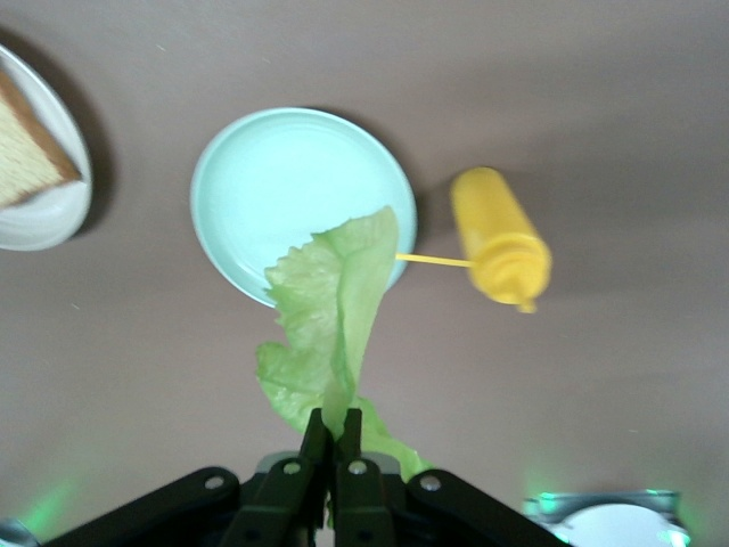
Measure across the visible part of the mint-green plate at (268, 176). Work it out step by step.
Actual span ≈ 19.2 cm
Opposite edges: (197, 234), (394, 158)
Span in pixels = √((394 − 197)² + (234 − 158)²) = 211 px
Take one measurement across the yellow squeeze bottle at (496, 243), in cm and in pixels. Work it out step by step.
Actual span ≈ 4.6 cm
Opposite edges: (470, 260), (530, 222)
Span in pixels = √((530 − 470)² + (260 − 222)²) = 71 px
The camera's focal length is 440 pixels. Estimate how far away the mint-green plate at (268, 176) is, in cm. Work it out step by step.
Depth = focal length × actual span ÷ span in pixels = 440 × 19.2 ÷ 211 = 40.0 cm
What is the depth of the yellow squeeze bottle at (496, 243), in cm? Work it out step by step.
Depth = focal length × actual span ÷ span in pixels = 440 × 4.6 ÷ 71 = 28.5 cm
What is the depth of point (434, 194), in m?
0.394
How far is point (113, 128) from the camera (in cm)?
38.8
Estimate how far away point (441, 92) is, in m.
0.351
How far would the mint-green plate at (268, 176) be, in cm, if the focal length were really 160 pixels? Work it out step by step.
Depth = focal length × actual span ÷ span in pixels = 160 × 19.2 ÷ 211 = 14.6 cm
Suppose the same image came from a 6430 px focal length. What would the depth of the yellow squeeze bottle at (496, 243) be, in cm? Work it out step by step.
Depth = focal length × actual span ÷ span in pixels = 6430 × 4.6 ÷ 71 = 416.6 cm
